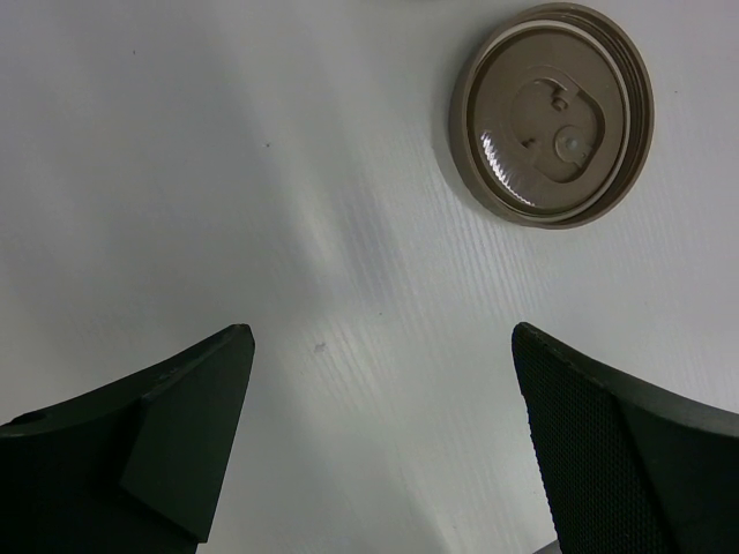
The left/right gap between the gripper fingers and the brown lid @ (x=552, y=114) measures 9.6 cm right.
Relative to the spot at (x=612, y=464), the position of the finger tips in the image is higher.
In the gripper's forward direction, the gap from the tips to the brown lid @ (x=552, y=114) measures 15.0 cm.
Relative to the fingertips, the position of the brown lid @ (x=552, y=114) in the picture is higher.
